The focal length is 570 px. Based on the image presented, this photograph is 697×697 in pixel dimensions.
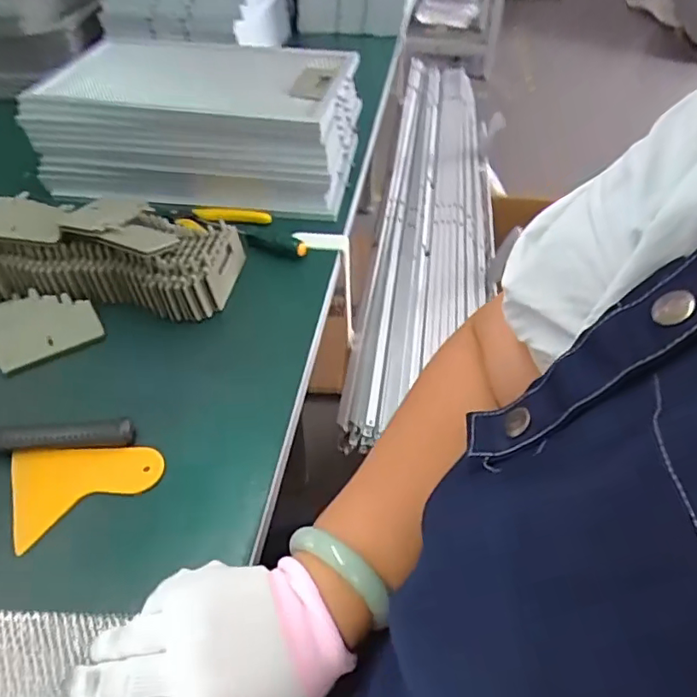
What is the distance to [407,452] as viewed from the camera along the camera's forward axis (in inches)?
14.76

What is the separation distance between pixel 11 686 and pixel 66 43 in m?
0.835

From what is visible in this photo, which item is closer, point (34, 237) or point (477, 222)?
point (34, 237)

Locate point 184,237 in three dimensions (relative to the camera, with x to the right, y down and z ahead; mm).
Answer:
(-153, -103, 534)

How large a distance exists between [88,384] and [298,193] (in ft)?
0.958

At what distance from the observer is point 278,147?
584mm

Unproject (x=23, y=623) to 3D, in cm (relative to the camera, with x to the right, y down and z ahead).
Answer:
(-18.8, 15.9, 33.2)

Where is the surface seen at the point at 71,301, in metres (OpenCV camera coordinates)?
(-0.248, -0.042, 0.514)

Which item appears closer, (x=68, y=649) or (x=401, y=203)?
(x=68, y=649)

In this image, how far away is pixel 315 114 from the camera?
567 mm

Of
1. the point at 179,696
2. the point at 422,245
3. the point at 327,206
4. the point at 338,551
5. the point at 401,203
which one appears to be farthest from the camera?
the point at 401,203

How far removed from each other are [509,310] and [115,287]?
37.7cm

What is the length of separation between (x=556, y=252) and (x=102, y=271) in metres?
0.402

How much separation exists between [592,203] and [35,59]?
983 mm

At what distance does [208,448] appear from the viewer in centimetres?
57.6

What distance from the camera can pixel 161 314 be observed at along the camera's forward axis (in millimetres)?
511

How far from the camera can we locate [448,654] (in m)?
0.201

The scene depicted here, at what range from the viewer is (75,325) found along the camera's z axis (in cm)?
50.1

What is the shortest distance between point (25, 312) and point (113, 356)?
0.083 m

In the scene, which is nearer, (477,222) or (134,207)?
(134,207)

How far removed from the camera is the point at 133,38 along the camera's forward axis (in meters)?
0.787

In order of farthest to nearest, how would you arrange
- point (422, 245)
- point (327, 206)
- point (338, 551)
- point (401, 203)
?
1. point (401, 203)
2. point (422, 245)
3. point (327, 206)
4. point (338, 551)

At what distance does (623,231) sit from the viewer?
23.6 cm
